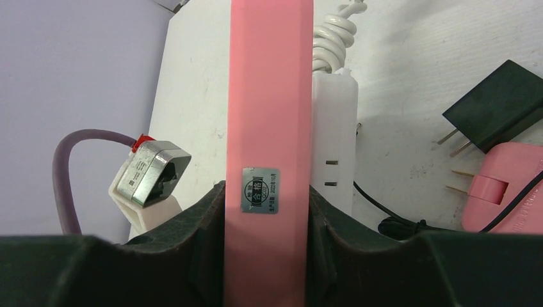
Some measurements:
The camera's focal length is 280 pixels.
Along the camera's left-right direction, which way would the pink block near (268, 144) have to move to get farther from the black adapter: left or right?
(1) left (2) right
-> 1
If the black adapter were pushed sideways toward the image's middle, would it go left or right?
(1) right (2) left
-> 2
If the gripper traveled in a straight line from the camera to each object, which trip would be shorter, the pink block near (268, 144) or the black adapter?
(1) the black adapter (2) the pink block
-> 2
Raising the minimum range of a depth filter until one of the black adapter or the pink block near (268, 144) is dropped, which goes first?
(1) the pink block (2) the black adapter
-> 1
